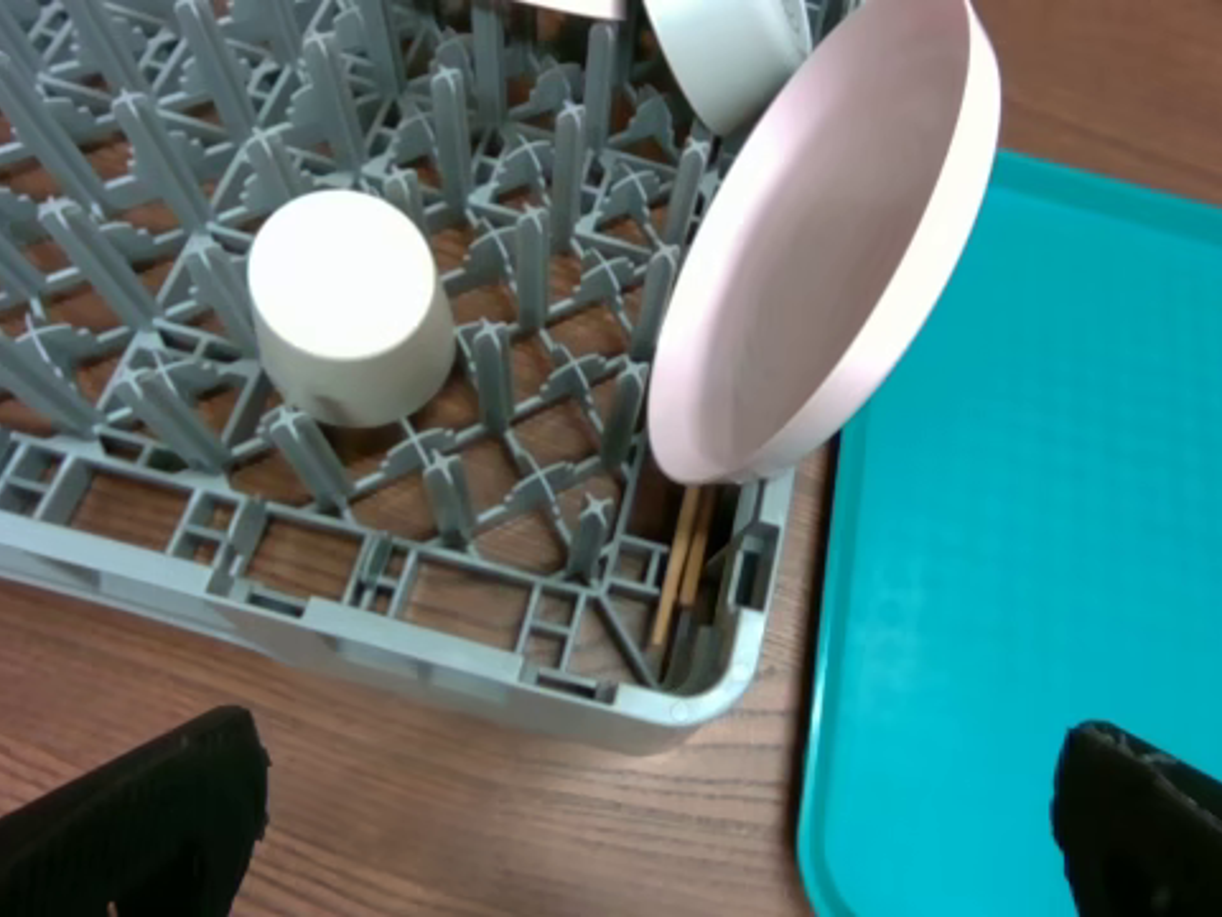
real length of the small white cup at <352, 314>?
about 85 millimeters
